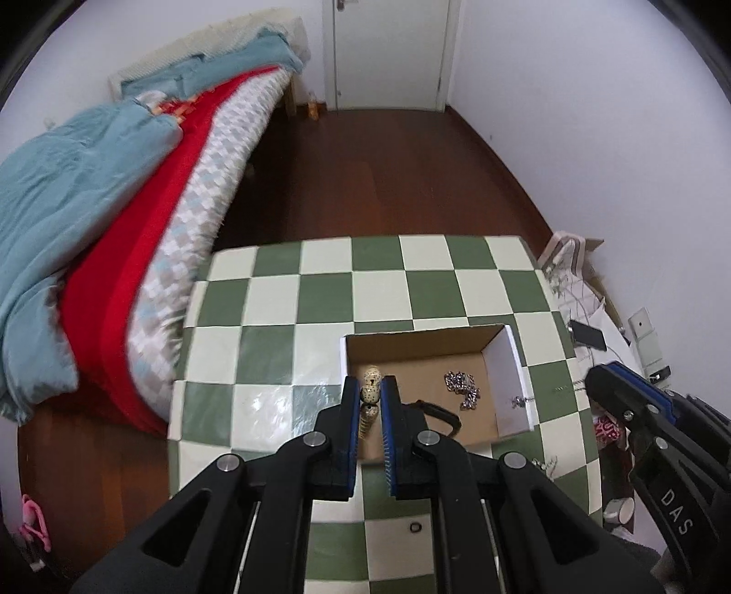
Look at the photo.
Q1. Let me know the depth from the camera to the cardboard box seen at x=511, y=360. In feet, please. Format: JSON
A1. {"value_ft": 0.9}

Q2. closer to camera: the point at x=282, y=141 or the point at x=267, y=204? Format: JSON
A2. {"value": "point at x=267, y=204"}

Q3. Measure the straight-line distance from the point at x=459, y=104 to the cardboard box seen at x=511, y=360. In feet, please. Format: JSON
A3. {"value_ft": 6.9}

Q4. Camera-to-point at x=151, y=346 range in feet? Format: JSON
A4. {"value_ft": 1.0}

